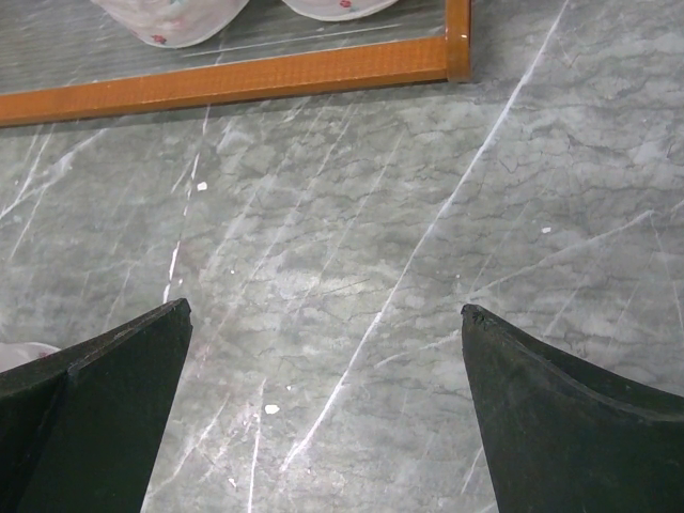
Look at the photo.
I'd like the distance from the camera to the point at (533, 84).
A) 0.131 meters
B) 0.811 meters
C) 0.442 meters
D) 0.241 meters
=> D
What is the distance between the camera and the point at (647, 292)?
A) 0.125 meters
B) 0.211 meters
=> B
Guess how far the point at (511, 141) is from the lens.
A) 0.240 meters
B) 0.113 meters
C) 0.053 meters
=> A
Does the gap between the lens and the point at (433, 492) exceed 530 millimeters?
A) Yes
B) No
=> B
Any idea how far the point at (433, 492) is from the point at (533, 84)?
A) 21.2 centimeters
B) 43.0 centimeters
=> A
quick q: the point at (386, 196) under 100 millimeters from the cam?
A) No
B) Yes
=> A
